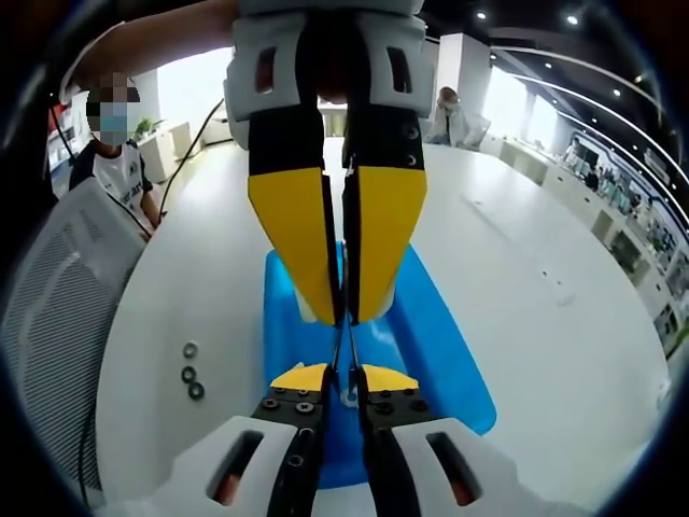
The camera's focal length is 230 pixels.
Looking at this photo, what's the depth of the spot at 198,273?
219 mm
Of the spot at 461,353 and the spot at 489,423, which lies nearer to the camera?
the spot at 489,423
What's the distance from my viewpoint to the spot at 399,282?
203 mm
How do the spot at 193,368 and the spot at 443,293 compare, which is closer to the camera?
the spot at 193,368
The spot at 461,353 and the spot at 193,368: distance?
203 mm
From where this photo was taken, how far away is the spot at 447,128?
1823 mm
